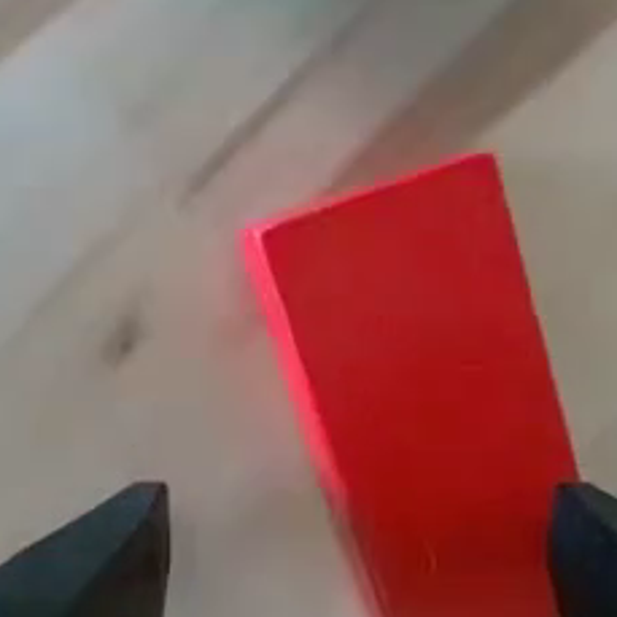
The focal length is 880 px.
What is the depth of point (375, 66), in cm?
10.7
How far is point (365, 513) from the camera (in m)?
0.100
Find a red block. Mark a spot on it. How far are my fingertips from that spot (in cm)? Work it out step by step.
Where the fingertips would meet: at (375, 530), depth ≈ 11.0 cm
Red block: at (386, 273), depth ≈ 9.7 cm
Forward = object depth - fingertip depth = 9.7 - 11.0 = -1.3 cm
Right of the fingertips ≈ 0.0 cm
Down from the fingertips ≈ -3.1 cm
Distance = sqrt(forward^2 + right^2 + down^2) = sqrt((-1.3)^2 + 0.0^2 + (-3.1)^2) = 3.4 cm
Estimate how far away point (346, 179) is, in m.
0.109
